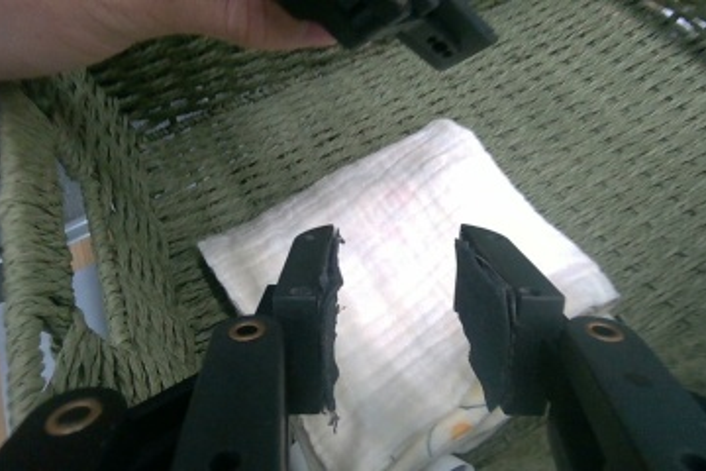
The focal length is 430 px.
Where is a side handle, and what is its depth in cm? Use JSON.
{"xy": [38, 265], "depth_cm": 10.2}
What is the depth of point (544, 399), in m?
0.08
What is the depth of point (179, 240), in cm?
23.3
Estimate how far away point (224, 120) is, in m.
0.28
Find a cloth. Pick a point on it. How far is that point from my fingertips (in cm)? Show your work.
Where the fingertips would meet: pixel (393, 260), depth ≈ 11.2 cm
Cloth: pixel (406, 244), depth ≈ 20.1 cm
Forward = object depth − fingertip depth = 20.1 − 11.2 = 8.9 cm
Right of the fingertips ≈ 1.3 cm
Down from the fingertips ≈ -0.2 cm
Straight-line distance = √(forward² + right² + down²) = √(8.9² + 1.3² + (-0.2)²) = 9.0 cm
